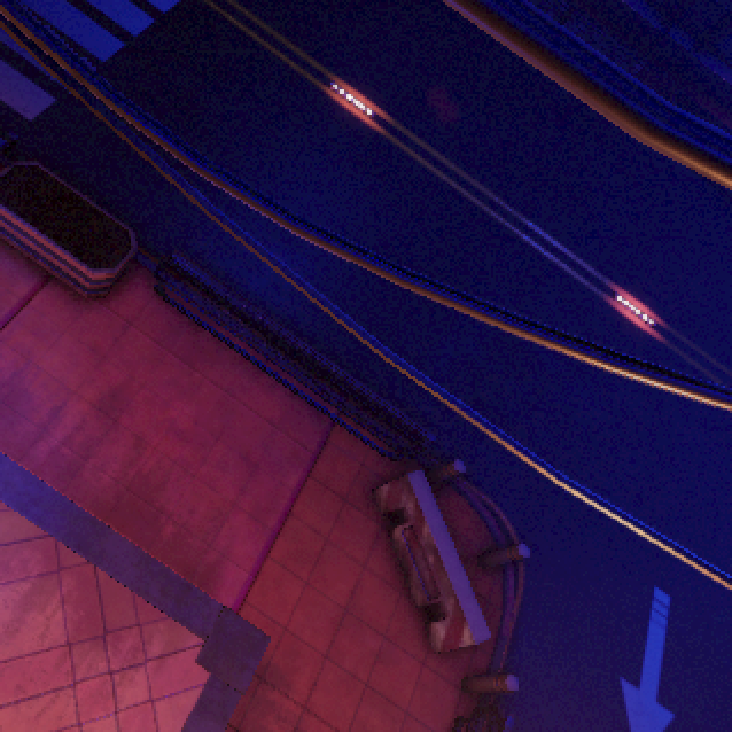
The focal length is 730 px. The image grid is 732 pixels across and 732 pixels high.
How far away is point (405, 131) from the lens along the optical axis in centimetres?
1623

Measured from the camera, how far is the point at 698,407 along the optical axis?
56.2 ft

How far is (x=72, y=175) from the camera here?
38.6 feet

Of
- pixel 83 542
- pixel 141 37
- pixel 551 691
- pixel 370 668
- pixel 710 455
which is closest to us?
pixel 83 542

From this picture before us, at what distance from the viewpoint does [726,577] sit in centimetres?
373

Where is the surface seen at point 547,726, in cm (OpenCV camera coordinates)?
(267, 539, 1230)

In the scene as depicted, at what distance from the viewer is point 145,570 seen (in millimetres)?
9938

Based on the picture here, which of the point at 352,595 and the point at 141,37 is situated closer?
the point at 352,595

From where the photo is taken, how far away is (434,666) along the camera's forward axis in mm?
11522

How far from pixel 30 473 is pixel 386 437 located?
210 inches

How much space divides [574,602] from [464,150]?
9.72m

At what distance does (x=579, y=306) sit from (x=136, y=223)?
32.0 feet

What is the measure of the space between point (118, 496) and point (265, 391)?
2854 millimetres

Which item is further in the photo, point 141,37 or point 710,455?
point 710,455

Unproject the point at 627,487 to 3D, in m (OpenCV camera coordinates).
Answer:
(4.94, 2.21, 15.14)

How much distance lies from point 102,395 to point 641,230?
1415cm

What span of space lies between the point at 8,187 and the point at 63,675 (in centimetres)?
666

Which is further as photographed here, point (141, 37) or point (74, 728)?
point (141, 37)

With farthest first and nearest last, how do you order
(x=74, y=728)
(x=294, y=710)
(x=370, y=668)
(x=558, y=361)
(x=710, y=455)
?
(x=710, y=455)
(x=558, y=361)
(x=370, y=668)
(x=294, y=710)
(x=74, y=728)

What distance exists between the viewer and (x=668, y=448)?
16145mm

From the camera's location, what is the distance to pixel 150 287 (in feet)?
37.8

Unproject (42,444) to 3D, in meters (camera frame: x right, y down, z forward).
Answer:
(-4.47, 1.03, 9.86)

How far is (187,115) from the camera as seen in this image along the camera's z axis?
1344 centimetres
